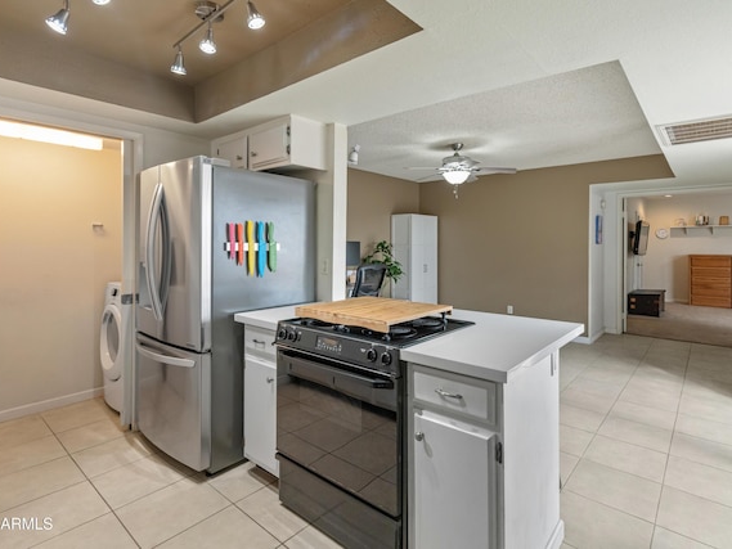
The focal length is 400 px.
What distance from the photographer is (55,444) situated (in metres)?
2.79

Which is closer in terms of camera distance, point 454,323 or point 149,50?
point 454,323

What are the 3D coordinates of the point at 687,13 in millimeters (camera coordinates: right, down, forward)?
(1205, -978, 1496)

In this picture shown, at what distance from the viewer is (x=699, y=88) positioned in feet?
7.15

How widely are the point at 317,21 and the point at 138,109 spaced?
1.41 meters

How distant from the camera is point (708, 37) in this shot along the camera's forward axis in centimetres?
166

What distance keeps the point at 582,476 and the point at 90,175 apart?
4366mm

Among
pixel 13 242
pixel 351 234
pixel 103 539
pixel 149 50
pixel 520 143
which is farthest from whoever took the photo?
pixel 351 234

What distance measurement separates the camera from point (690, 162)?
3.89m

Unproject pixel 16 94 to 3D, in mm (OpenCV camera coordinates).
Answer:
(-2027, -1044, 2372)

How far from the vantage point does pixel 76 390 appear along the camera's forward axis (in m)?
3.53

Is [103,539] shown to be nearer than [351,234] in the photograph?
Yes

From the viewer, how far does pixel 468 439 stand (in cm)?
137

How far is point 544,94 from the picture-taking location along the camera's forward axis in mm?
2936

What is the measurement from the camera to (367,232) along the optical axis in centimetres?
607

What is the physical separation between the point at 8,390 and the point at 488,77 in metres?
4.07

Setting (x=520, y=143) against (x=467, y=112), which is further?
(x=520, y=143)

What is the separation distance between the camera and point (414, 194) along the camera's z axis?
6984 mm

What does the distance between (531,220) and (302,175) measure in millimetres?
3999

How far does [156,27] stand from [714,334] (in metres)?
7.59

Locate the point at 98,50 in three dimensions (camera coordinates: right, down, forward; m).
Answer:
(-1.60, -1.34, 2.43)

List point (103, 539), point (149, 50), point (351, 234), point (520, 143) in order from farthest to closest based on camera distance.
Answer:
point (351, 234) > point (520, 143) > point (149, 50) > point (103, 539)

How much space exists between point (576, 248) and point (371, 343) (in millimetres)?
4728
